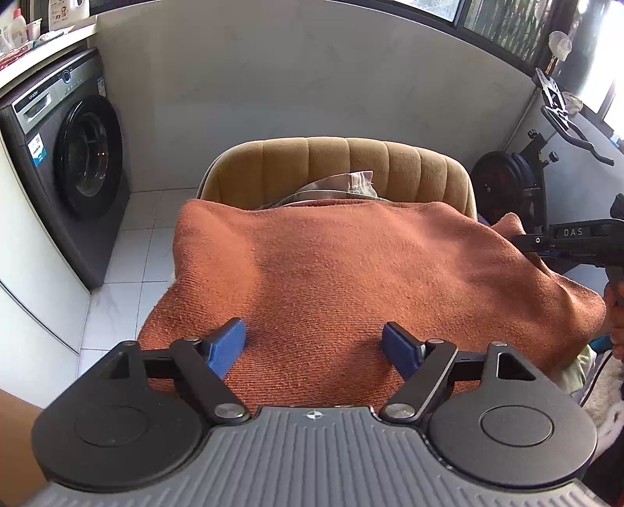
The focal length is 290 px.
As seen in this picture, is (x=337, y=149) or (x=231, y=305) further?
(x=337, y=149)

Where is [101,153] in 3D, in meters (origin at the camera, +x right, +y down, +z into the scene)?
(-0.872, -0.425, 0.907)

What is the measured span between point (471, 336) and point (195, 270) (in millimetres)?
172

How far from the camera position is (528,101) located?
121.3cm

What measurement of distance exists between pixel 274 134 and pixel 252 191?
1.110m

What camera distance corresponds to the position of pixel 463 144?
146.5 centimetres

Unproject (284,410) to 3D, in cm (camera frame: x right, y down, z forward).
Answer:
(-0.7, 3.6, 6.1)

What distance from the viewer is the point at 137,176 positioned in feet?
4.193

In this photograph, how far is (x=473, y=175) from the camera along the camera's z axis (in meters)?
1.502

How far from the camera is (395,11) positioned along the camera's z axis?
921 millimetres

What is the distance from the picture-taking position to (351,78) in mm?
1124

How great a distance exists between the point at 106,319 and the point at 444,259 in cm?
113.4

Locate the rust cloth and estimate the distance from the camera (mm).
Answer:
(351,280), 185 mm

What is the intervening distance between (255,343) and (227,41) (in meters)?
1.229

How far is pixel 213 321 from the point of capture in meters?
0.144

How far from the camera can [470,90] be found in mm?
1188

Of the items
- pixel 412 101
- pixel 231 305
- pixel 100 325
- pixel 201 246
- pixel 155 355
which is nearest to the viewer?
pixel 155 355

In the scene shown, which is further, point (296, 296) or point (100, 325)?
point (100, 325)
